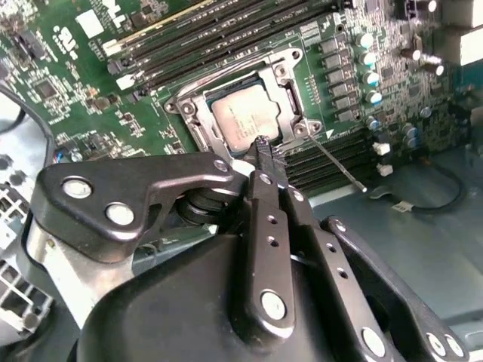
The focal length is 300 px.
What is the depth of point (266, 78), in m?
0.201
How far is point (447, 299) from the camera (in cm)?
16.1
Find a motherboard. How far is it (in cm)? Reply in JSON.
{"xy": [128, 78], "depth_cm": 18.8}
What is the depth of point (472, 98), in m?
0.210
